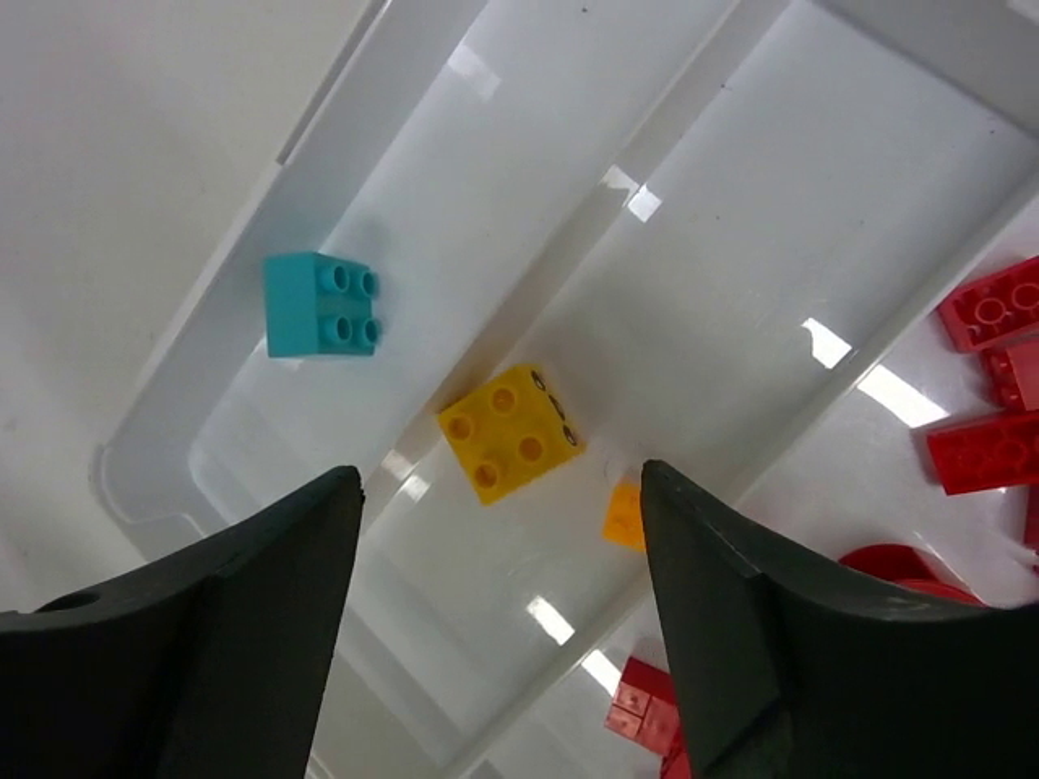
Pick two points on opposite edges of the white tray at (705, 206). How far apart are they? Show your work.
True size ≈ 24.8 cm
Edges: (142, 388), (976, 388)
Size in pixels = 976 − 142 = 834 px
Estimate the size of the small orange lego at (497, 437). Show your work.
True size ≈ 3.5 cm
Edges: (457, 460), (559, 403)
Size in pixels = √((559 − 457)² + (460 − 403)²) = 117 px
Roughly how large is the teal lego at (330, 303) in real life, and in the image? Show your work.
True size ≈ 3.4 cm
Edges: (265, 305), (372, 302)
Size in pixels = √((372 − 265)² + (305 − 302)²) = 107 px
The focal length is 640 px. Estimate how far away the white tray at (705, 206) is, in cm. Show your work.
Depth = focal length × true size / size in pixels = 640 × 24.8 / 834 = 19.0 cm
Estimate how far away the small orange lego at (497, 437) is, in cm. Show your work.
Depth = focal length × true size / size in pixels = 640 × 3.5 / 117 = 19.1 cm
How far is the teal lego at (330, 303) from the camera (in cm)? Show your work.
Depth = focal length × true size / size in pixels = 640 × 3.4 / 107 = 20.3 cm
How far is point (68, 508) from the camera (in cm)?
29.8
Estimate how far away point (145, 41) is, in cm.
26.4
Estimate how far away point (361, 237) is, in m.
0.22
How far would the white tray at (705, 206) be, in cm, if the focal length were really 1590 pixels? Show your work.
Depth = focal length × true size / size in pixels = 1590 × 24.8 / 834 = 47.3 cm
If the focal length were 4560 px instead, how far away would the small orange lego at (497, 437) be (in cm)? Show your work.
Depth = focal length × true size / size in pixels = 4560 × 3.5 / 117 = 136.4 cm
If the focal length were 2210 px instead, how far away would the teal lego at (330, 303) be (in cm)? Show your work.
Depth = focal length × true size / size in pixels = 2210 × 3.4 / 107 = 70.2 cm
